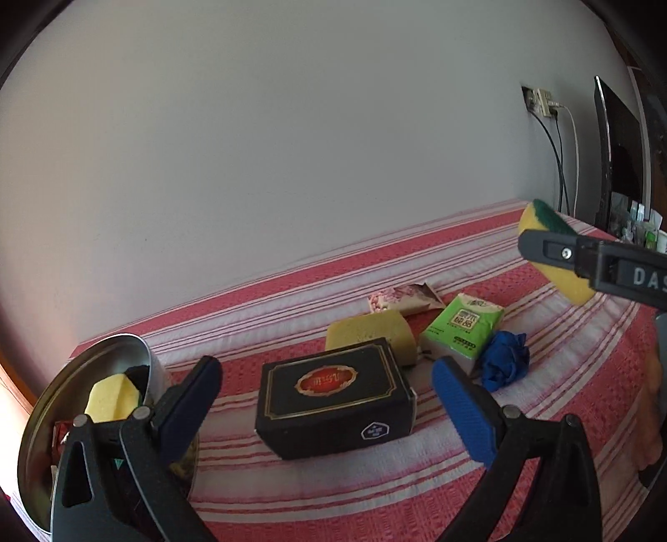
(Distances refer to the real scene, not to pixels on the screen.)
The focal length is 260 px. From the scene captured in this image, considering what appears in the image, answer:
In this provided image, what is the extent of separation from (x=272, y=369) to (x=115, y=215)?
0.400 metres

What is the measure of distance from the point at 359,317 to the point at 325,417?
0.335ft

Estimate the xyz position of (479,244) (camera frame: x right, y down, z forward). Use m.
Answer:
(0.223, -0.059, 0.320)

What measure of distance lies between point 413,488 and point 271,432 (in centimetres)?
8.7

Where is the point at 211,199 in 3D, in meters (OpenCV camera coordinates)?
(-0.176, -0.131, 0.349)

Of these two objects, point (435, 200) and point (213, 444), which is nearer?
point (213, 444)

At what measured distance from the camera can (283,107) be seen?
30.9cm

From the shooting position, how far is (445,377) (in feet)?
0.303

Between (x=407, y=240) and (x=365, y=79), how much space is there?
0.912 ft

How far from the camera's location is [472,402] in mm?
70

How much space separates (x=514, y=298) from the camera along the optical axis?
0.683 feet

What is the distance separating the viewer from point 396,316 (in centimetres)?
19.5

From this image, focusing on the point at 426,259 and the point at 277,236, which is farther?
the point at 277,236

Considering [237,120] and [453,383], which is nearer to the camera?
[453,383]

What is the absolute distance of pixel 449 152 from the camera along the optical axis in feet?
1.281

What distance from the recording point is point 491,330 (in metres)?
0.159

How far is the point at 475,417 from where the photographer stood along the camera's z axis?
6.5 centimetres

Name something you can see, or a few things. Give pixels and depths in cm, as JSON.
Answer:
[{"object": "tin", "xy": [137, 354], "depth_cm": 20.9}]
